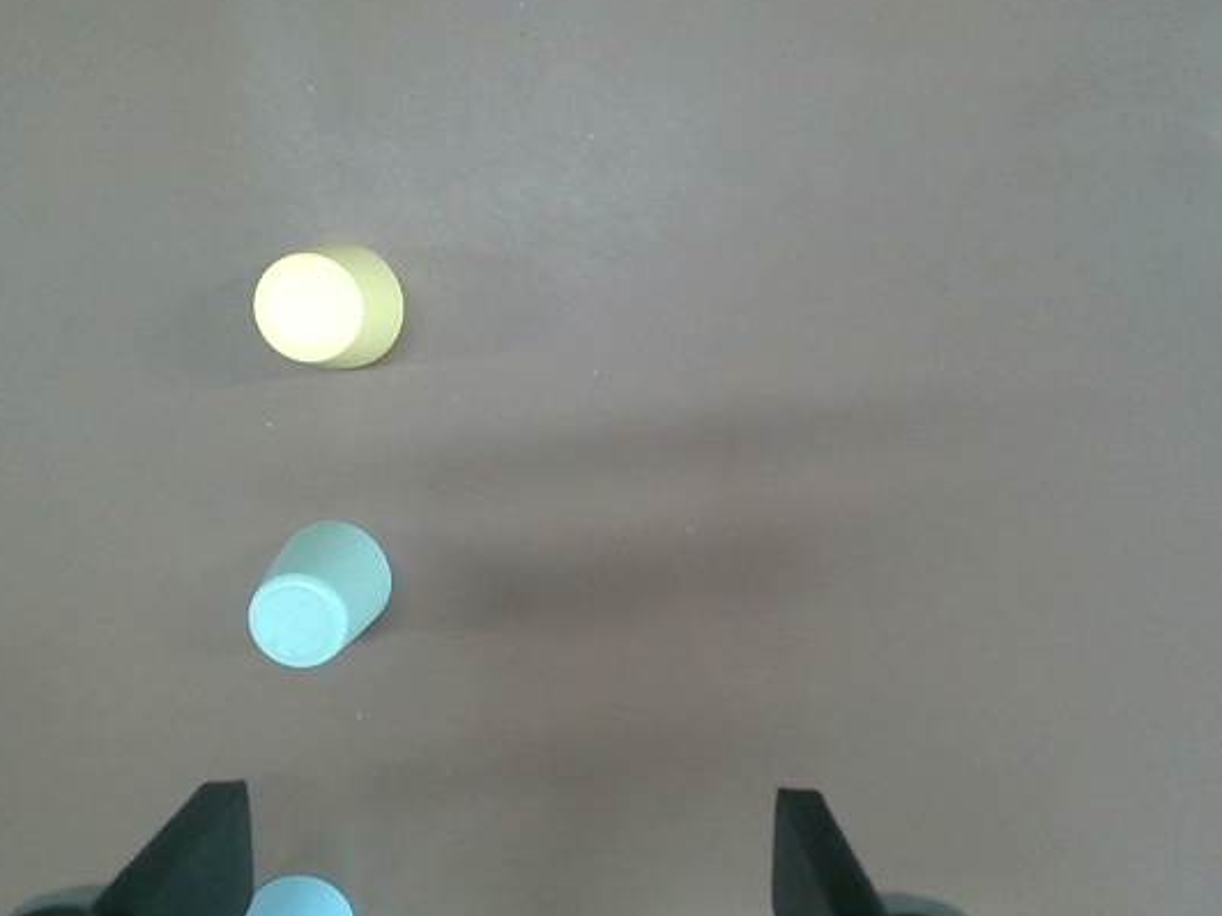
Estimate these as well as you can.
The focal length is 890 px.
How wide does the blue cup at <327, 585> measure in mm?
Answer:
65 mm
